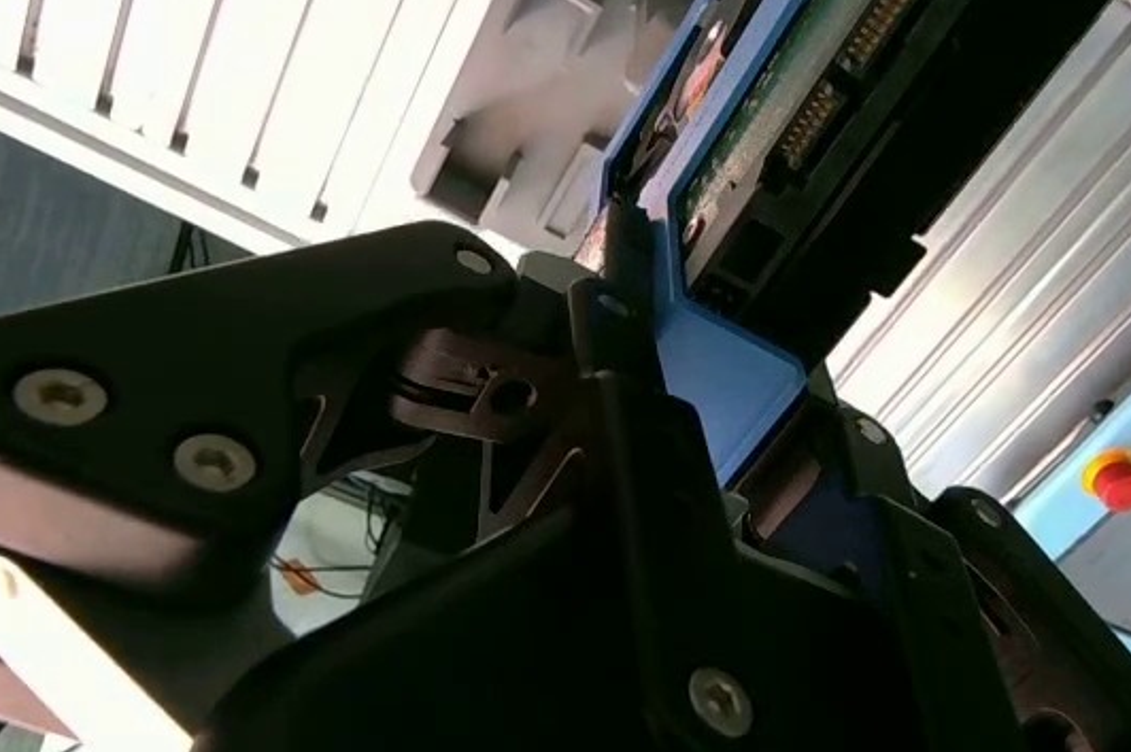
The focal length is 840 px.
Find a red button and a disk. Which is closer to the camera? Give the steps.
Red button: at (1117, 479), depth: about 48.8 cm
Disk: at (813, 66), depth: about 12.3 cm
Comparison: 12.3 < 48.8
Closer: disk
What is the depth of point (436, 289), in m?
0.100
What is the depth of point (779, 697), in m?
0.070
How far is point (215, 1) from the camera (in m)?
0.412
